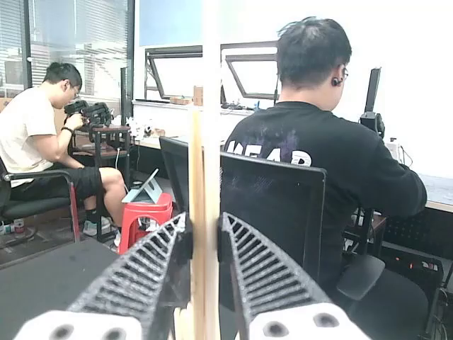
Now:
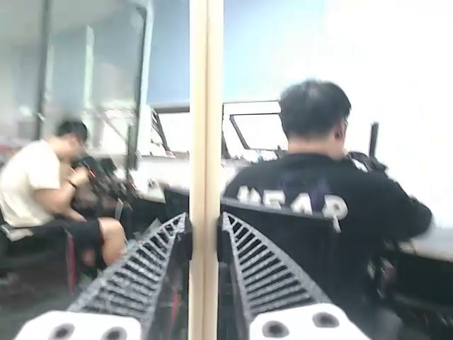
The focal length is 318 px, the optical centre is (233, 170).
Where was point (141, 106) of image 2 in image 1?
[135, 48]
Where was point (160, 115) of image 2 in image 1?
[154, 57]
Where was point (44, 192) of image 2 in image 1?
[41, 138]
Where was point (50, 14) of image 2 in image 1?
out of view
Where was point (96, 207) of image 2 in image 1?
[93, 154]
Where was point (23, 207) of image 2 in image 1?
[21, 153]
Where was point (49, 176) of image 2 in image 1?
[45, 123]
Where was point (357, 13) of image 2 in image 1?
out of view
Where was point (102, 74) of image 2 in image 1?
[90, 11]
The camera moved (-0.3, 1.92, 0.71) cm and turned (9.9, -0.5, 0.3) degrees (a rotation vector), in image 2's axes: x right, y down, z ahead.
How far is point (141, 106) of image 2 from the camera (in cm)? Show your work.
Same point in image 1: (135, 48)
Lens distortion: small
With the camera's turn undone = (135, 48) rotated by (-9.9, 0.5, -0.3) degrees = (142, 108)
Parallax in y = 108 − 106 = 2 px, too small to triangulate
Estimated depth ≈ 309.0 cm
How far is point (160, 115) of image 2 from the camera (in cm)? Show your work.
Same point in image 1: (154, 57)
Lens distortion: small
With the camera's turn undone = (154, 57) rotated by (-9.9, 0.5, -0.3) degrees = (160, 116)
Parallax in y = 116 − 115 = 1 px, too small to triangulate
Estimated depth ≈ 292.3 cm
